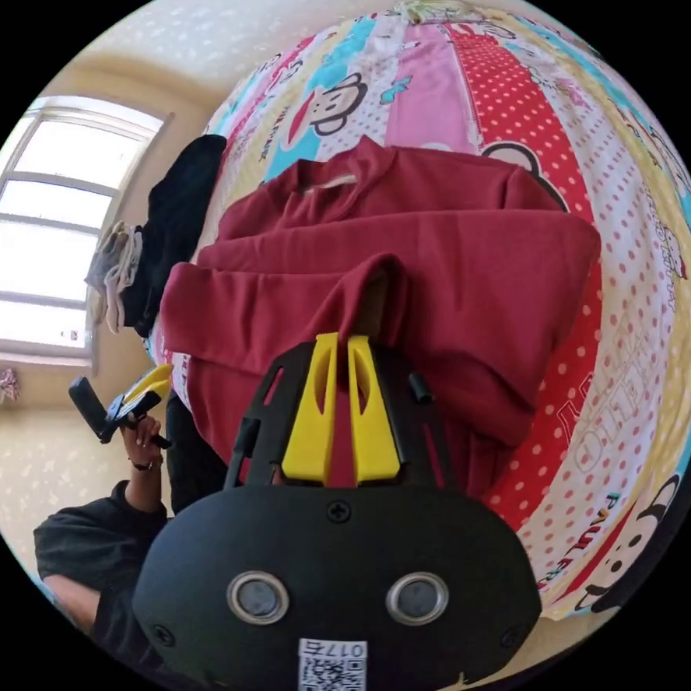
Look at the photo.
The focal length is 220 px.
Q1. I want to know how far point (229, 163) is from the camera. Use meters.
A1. 0.384

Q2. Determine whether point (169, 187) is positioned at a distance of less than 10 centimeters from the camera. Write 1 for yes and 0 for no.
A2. 0

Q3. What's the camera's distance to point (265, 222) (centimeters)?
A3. 26.4

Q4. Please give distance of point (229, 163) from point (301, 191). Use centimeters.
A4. 37.0

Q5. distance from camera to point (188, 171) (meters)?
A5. 0.357

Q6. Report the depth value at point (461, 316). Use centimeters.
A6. 12.9

